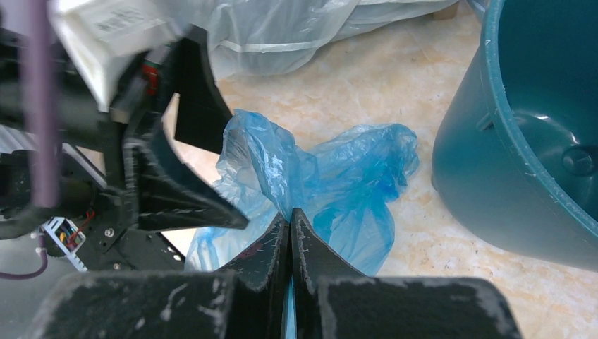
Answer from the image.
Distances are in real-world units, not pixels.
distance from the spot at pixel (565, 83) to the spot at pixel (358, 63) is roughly 252 mm
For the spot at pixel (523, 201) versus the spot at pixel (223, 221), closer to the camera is the spot at pixel (523, 201).
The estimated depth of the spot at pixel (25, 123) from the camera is 175 mm.
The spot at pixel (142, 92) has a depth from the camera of 162 mm.
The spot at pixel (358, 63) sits 465 mm from the camera.
